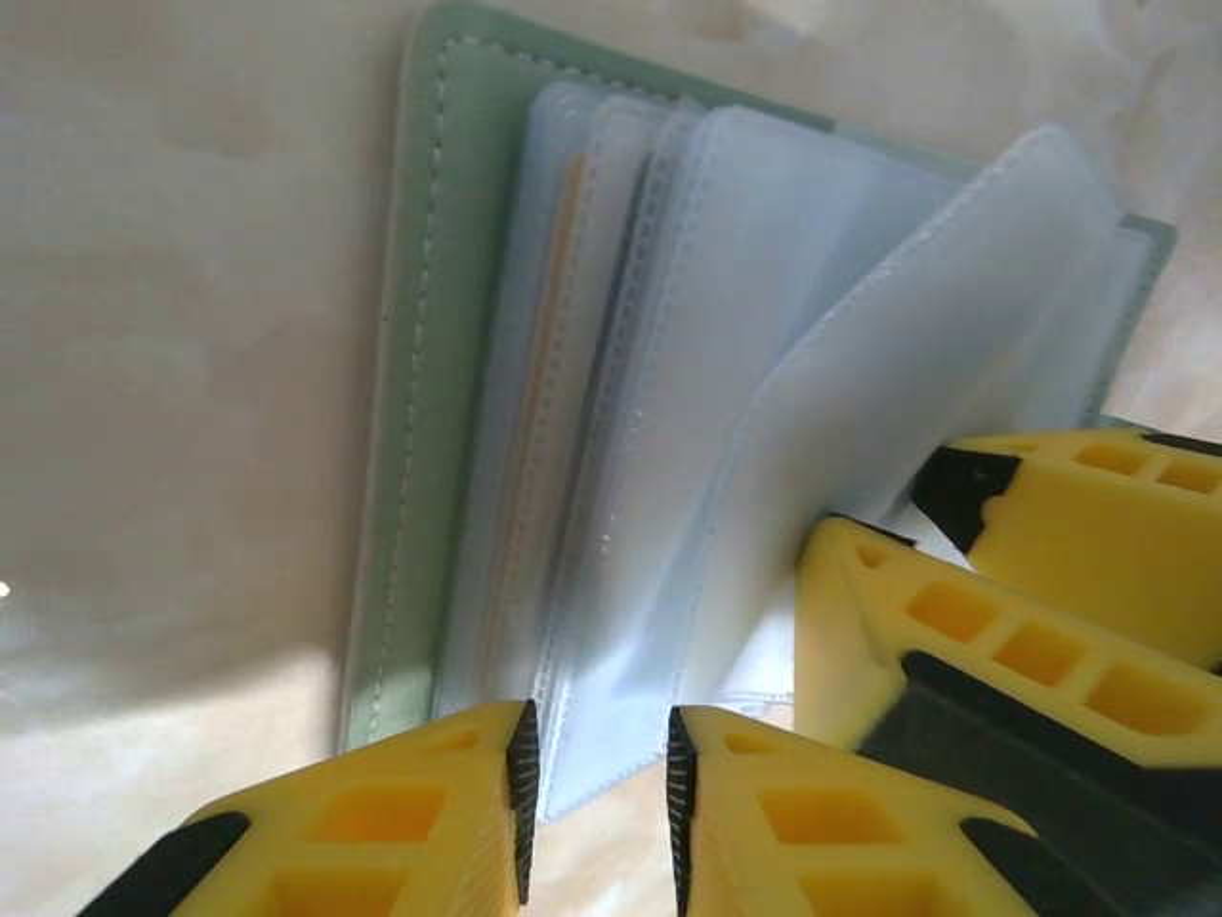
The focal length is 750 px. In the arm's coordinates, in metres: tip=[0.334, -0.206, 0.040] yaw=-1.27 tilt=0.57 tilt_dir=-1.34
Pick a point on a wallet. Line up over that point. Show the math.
Wallet: at (694, 314)
Where the gripper would land: (556, 679)
Error right in the image: about 0.019 m
Error up in the image: about 0.048 m
Image right, in the arm's axes = (cos(yaw), sin(yaw)) = (cos(-1.27), sin(-1.27)) = (0.296, -0.955)
Image up, in the arm's axes = (-sin(yaw), cos(yaw)) = (0.955, 0.296)
Move = error right * image right + error up * image up = 0.019 * (0.296, -0.955) + 0.048 * (0.955, 0.296) = (0.051, -0.004) m
Target = tip + move = (0.334, -0.206) + (0.051, -0.004) = (0.385, -0.210) m
Length of the move = sqrt(0.051^2 + (-0.004)^2) = 0.051 m
Lined up to begin with (within 0.02 m)? 0.051 >= 0.02, so no
